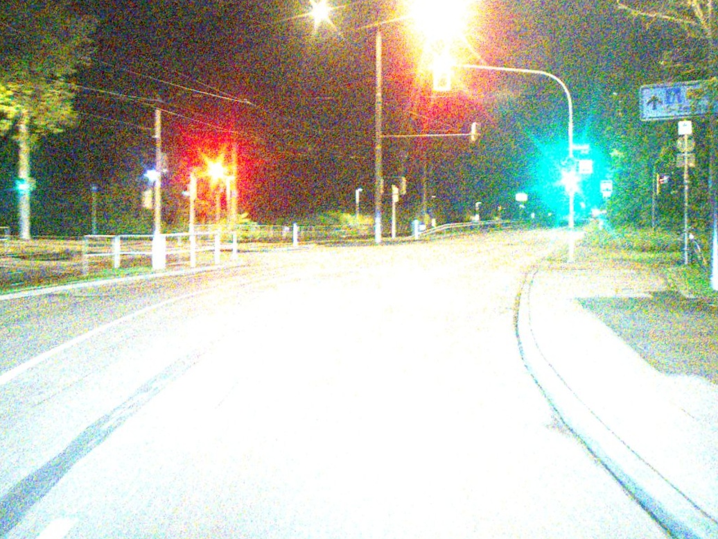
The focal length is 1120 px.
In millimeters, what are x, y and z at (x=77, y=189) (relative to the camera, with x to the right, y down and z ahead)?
(-18173, -4921, 71561)

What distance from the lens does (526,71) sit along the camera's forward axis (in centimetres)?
3447

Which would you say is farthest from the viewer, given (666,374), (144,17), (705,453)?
(144,17)

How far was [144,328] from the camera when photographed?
14.8m

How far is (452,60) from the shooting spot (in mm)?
34930

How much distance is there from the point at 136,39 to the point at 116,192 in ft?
31.0

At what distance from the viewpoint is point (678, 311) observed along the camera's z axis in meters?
16.8

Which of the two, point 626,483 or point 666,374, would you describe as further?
point 666,374

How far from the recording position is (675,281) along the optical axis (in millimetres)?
22609

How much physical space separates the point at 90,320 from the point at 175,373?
5848 mm

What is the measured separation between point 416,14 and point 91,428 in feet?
167

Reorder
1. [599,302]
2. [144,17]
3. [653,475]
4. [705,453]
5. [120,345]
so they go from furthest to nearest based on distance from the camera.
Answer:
[144,17]
[599,302]
[120,345]
[705,453]
[653,475]

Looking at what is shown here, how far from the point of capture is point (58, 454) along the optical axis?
280 inches

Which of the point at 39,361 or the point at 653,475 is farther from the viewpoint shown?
the point at 39,361

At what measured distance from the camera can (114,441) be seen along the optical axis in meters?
7.60

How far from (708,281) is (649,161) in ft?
116

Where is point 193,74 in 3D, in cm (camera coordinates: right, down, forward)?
(-1090, -1223, 7309)

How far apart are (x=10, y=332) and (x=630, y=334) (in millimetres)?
7826

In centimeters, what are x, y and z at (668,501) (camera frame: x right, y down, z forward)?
(163, 116, 603)

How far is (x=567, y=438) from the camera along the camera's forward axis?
811 cm

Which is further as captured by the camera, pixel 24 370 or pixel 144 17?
pixel 144 17

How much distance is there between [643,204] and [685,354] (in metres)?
47.2

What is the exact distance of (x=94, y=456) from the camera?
23.6 ft
